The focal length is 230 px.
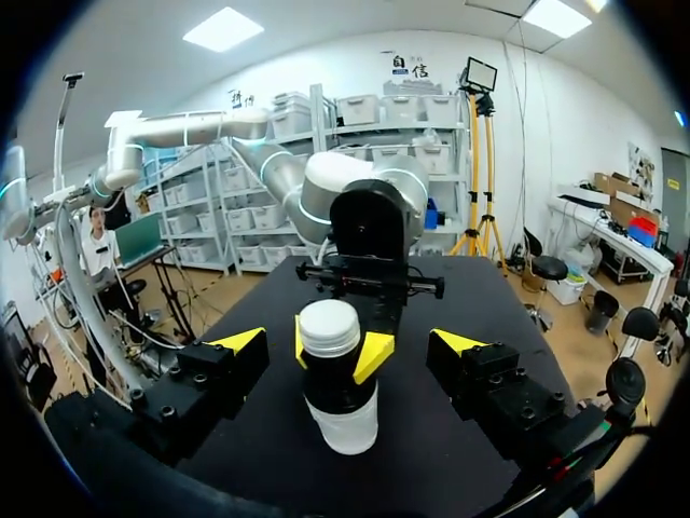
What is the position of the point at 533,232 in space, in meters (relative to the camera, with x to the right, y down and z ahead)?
(2.074, -0.248, 1.951)

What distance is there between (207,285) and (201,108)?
98.48 inches

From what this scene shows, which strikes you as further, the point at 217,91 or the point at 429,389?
the point at 217,91

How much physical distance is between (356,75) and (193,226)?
2.72m

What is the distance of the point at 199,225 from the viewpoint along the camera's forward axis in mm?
2483

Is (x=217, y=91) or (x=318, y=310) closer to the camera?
(x=318, y=310)

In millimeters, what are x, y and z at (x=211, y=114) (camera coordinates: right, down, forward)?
(-375, -379, 447)

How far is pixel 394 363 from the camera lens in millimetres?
330

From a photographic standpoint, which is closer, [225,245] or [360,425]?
[360,425]

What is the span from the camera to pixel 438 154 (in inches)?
57.62

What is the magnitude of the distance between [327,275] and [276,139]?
1939 millimetres

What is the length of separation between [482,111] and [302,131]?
60.21 inches

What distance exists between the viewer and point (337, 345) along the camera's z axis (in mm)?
132

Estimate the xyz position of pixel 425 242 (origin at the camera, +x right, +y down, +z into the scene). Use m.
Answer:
(0.692, -0.112, 2.012)

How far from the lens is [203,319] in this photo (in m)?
1.55

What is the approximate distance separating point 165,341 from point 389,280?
125.4cm

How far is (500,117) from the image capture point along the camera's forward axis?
159.1cm

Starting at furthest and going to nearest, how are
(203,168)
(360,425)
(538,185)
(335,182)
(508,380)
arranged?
1. (203,168)
2. (538,185)
3. (335,182)
4. (360,425)
5. (508,380)

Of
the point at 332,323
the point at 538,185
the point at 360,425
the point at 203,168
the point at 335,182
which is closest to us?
the point at 332,323

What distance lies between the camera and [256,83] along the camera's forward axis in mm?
1981

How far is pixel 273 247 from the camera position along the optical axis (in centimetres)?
206.2

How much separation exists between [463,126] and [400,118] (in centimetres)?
48.8

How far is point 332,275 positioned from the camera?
8.59 inches
